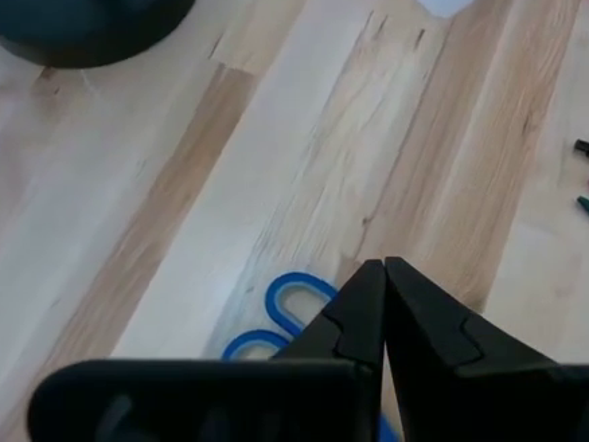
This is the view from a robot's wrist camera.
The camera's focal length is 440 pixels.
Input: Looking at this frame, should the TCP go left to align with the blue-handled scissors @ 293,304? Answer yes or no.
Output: Yes
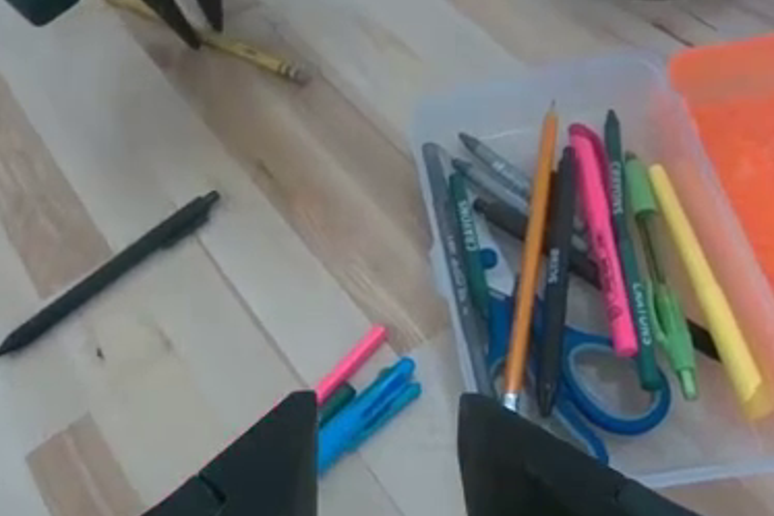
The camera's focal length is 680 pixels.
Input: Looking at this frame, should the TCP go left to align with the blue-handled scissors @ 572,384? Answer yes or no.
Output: No
